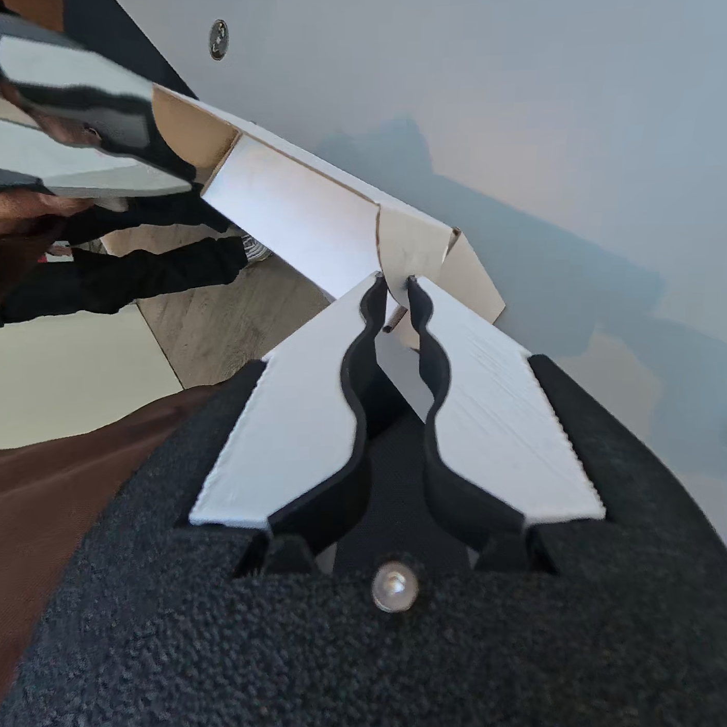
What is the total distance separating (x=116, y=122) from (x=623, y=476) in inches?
11.76

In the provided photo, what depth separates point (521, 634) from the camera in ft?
0.163

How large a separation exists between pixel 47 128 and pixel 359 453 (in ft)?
0.919

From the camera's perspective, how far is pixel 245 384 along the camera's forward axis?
0.092m

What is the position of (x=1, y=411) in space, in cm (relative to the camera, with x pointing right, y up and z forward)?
(-143.5, -17.1, 183.9)

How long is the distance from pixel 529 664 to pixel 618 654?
0.010 m

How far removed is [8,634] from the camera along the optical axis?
0.762 feet

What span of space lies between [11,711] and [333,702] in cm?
3.6

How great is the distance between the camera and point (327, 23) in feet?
0.951

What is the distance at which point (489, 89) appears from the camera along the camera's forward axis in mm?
224

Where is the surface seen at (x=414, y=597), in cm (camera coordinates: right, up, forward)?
(0.7, -2.8, 5.4)

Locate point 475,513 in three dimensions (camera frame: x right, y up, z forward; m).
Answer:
(0.019, -0.024, 0.070)

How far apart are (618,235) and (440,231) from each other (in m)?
0.121

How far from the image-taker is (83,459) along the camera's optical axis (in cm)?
31.0

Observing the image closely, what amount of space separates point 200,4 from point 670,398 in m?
0.532

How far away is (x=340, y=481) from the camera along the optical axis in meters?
0.072

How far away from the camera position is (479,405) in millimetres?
83

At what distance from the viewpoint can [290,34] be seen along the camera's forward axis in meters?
0.316
